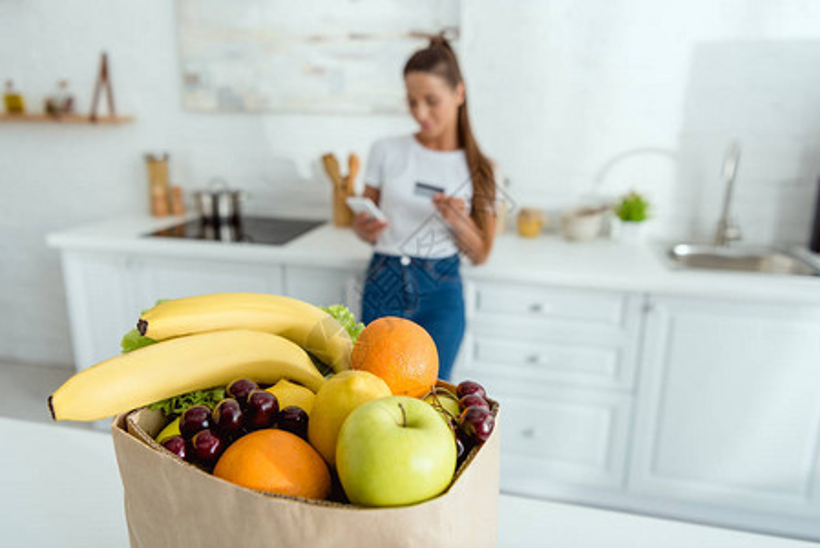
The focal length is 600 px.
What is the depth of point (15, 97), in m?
2.805
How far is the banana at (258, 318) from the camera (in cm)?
66.1
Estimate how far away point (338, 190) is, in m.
2.486
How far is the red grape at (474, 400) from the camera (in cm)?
54.7
